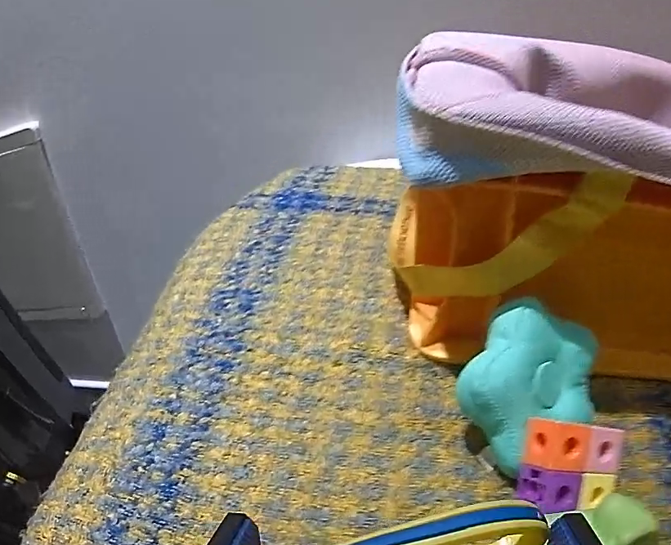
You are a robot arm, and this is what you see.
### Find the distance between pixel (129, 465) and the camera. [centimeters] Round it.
Somewhere near 22 centimeters.

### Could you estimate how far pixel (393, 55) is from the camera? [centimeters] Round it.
Roughly 45 centimeters from the viewpoint.

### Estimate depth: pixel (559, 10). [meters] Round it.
0.39 meters or so.

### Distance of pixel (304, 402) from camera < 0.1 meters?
Nope

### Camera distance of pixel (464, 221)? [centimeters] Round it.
It's roughly 22 centimeters from the lens.

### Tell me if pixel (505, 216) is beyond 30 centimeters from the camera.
Nope

